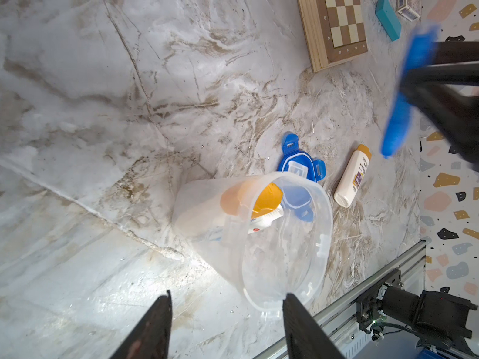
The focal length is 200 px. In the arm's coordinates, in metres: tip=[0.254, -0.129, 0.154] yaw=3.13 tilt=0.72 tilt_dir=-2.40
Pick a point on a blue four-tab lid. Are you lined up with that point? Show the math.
Blue four-tab lid: at (295, 158)
Spot straight below the gripper: (156, 240)
Offset right in the image ≈ 0.205 m
Offset up in the image ≈ 0.094 m
Image right, in the arm's axes = (cos(yaw), sin(yaw)) = (cos(3.13), sin(3.13)) = (-1.000, 0.012)
Image up, in the arm's axes = (-sin(yaw), cos(yaw)) = (-0.012, -1.000)
Move = offset right × image right + offset up × image up = 0.205 × (-1.000, 0.012) + 0.094 × (-0.012, -1.000) = (-0.206, -0.092) m
New position = tip + move = (0.254, -0.129) + (-0.206, -0.092) = (0.048, -0.221) m
Length of the move = √((-0.206)² + (-0.092)²) = 0.226 m
Lined up (within 0.02 m)? 0.226 ≥ 0.02, so no
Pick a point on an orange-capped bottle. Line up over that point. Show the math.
Orange-capped bottle: at (353, 177)
Spot straight below the gripper: (156, 240)
Offset right in the image ≈ 0.337 m
Offset up in the image ≈ 0.069 m
Image right, in the arm's axes = (cos(yaw), sin(yaw)) = (cos(3.13), sin(3.13)) = (-1.000, 0.012)
Image up, in the arm's axes = (-sin(yaw), cos(yaw)) = (-0.012, -1.000)
Move = offset right × image right + offset up × image up = 0.337 × (-1.000, 0.012) + 0.069 × (-0.012, -1.000) = (-0.338, -0.065) m
New position = tip + move = (0.254, -0.129) + (-0.338, -0.065) = (-0.084, -0.194) m
Length of the move = √((-0.338)² + (-0.065)²) = 0.344 m
Already lined up (within 0.02 m)? 0.344 ≥ 0.02, so no
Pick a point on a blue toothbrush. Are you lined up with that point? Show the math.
Blue toothbrush: at (398, 116)
Spot straight below the gripper: (156, 240)
Offset right in the image ≈ 0.175 m
Offset up in the image ≈ 0.111 m
Image right, in the arm's axes = (cos(yaw), sin(yaw)) = (cos(3.13), sin(3.13)) = (-1.000, 0.012)
Image up, in the arm's axes = (-sin(yaw), cos(yaw)) = (-0.012, -1.000)
Move = offset right × image right + offset up × image up = 0.175 × (-1.000, 0.012) + 0.111 × (-0.012, -1.000) = (-0.176, -0.109) m
New position = tip + move = (0.254, -0.129) + (-0.176, -0.109) = (0.078, -0.238) m
Length of the move = √((-0.176)² + (-0.109)²) = 0.207 m
Lined up (within 0.02 m)? 0.207 ≥ 0.02, so no
